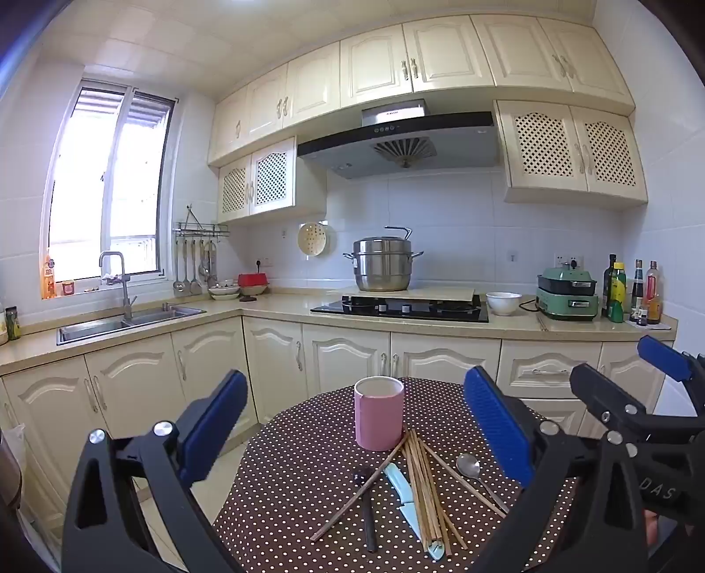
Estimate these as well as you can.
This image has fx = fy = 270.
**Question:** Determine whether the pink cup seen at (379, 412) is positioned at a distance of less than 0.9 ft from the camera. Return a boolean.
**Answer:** False

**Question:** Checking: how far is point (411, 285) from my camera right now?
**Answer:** 4.8 ft

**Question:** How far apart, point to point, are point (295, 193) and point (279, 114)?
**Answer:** 1.6 ft

